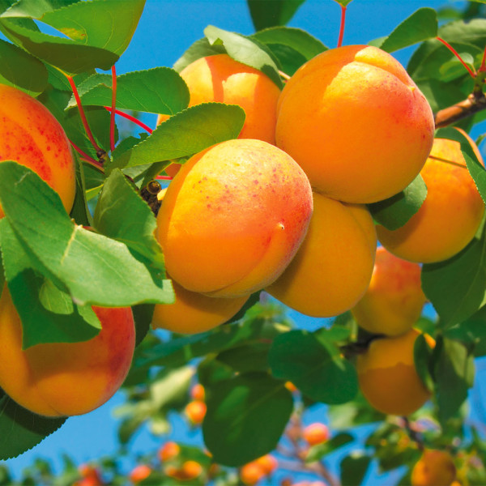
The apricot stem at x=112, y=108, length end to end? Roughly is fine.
3 cm.
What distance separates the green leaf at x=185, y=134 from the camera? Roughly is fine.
26 cm.
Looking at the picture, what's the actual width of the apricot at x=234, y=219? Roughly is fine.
5 cm.
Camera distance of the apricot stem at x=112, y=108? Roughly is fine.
28 cm.
